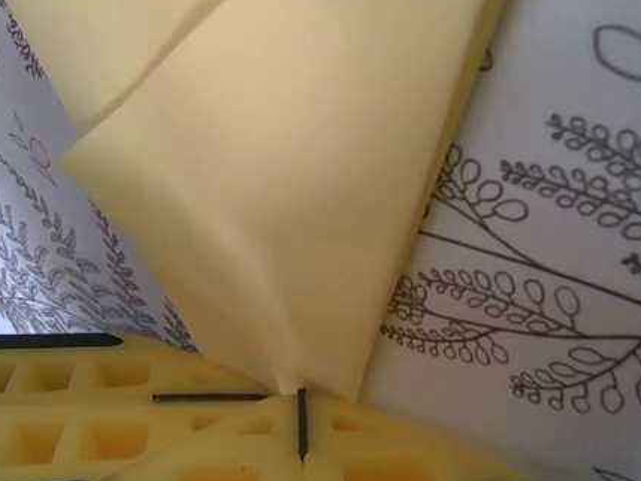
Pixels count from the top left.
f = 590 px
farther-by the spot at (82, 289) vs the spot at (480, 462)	8 centimetres
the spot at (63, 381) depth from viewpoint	11 centimetres
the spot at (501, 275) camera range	6 centimetres
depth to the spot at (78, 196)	12 centimetres
